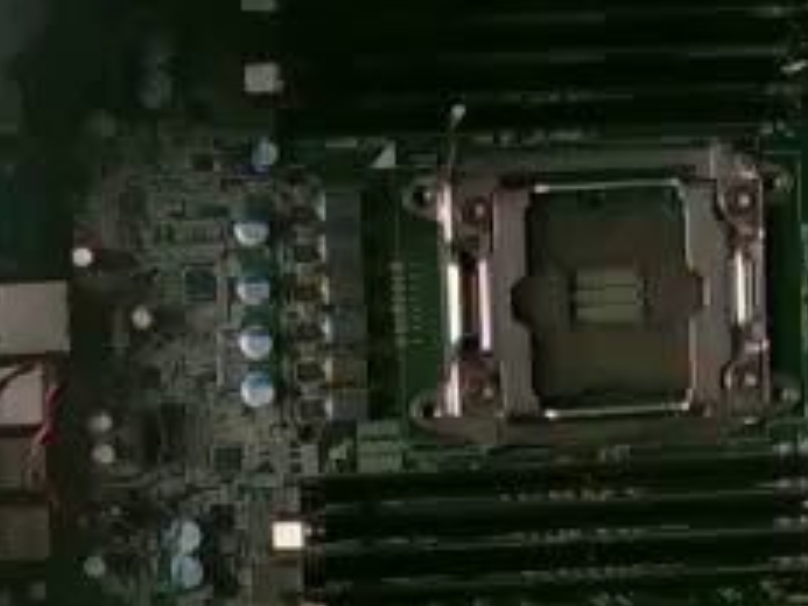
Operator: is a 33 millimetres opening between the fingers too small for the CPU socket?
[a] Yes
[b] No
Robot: a
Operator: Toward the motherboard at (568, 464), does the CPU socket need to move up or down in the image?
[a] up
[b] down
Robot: b
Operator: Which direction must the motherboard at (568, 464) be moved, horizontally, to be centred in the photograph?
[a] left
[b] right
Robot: a
